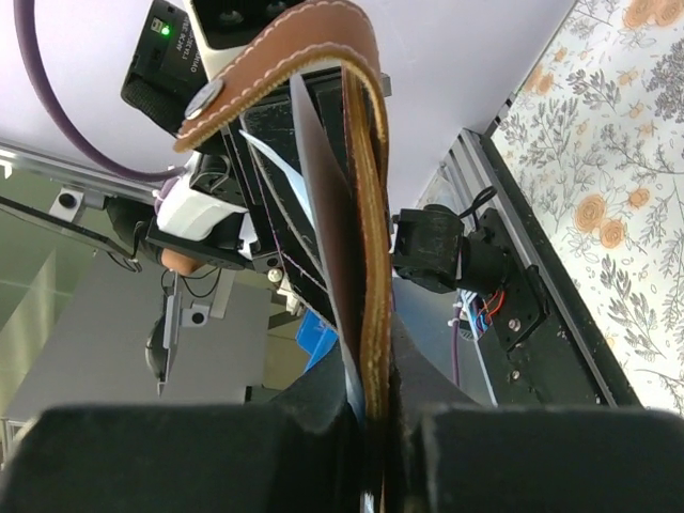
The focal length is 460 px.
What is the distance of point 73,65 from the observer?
67.3cm

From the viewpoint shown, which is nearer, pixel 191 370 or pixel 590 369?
pixel 590 369

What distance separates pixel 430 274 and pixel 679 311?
0.231m

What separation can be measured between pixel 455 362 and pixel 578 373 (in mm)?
204

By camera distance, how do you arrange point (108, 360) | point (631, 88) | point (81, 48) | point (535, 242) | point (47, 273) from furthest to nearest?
1. point (47, 273)
2. point (108, 360)
3. point (81, 48)
4. point (535, 242)
5. point (631, 88)

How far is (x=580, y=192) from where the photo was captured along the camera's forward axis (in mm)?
468

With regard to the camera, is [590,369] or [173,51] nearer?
[173,51]

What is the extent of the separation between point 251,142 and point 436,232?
0.327m

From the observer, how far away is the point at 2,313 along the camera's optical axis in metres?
3.674

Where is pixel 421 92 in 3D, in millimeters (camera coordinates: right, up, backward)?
(128, 260, -728)

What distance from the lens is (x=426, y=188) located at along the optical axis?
84.8cm

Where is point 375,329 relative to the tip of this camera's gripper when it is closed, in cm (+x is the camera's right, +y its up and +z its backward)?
(-0.5, 0.6, 6.0)

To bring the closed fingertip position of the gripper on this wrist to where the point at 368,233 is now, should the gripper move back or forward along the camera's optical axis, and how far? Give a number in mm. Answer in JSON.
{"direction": "back", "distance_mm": 56}

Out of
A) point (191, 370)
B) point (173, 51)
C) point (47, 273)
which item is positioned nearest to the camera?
point (173, 51)

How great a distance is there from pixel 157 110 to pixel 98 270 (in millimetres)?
2647

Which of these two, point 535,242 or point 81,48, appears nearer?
point 535,242

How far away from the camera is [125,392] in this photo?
2.201 meters

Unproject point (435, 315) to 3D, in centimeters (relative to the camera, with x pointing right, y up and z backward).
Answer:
(14.4, -9.1, -69.8)

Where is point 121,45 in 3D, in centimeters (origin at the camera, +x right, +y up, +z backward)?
(-29.9, 28.8, -65.4)

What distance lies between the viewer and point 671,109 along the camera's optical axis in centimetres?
38.7

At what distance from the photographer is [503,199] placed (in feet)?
1.948

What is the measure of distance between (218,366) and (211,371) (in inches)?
1.92

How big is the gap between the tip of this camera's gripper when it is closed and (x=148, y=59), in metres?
0.189

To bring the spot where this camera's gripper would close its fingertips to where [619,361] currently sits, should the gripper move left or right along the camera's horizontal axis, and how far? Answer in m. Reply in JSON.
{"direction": "right", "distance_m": 0.226}

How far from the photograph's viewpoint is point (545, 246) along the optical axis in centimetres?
50.1

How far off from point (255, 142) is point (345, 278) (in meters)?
0.127

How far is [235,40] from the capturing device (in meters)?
0.199
